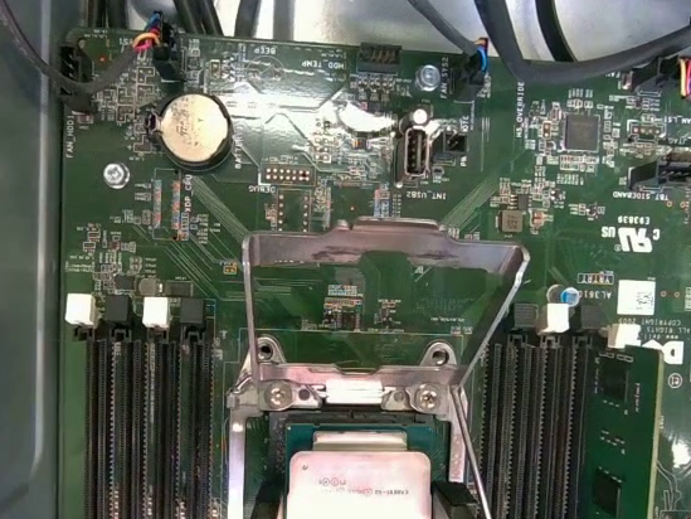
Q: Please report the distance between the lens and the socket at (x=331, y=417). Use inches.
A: 6.2 inches
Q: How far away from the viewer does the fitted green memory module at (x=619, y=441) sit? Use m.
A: 0.147 metres
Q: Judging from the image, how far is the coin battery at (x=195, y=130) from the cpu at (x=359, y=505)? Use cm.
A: 12.3 centimetres
